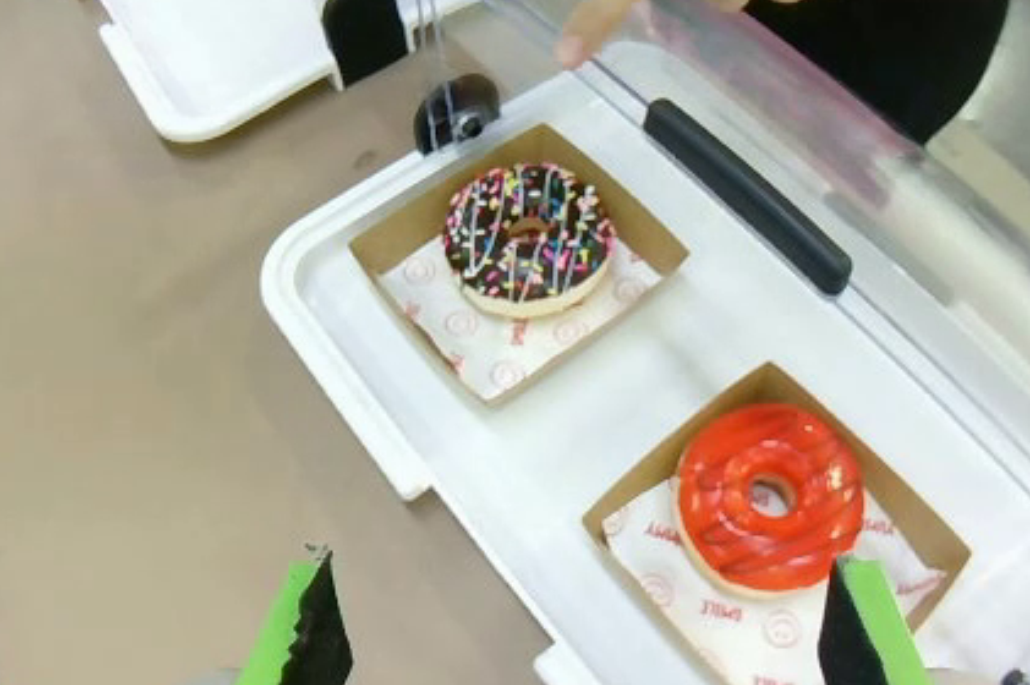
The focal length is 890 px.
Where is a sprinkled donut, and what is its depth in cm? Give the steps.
Location: (527, 231)
Edges: (455, 276), (599, 203)
Apparent size = √((599 - 455)² + (276 - 203)²) = 161 px
True size ≈ 8.9 cm
Distance = focal length × true size / apparent size = 890 × 8.9 / 161 = 49.2 cm
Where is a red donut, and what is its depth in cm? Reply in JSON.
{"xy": [762, 554], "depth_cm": 38.9}
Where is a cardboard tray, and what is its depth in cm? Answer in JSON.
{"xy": [385, 243], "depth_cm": 49.4}
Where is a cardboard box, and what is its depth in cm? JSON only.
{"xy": [935, 541], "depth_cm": 40.0}
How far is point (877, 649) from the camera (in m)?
0.108
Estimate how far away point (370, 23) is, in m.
0.562
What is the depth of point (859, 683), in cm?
11.3
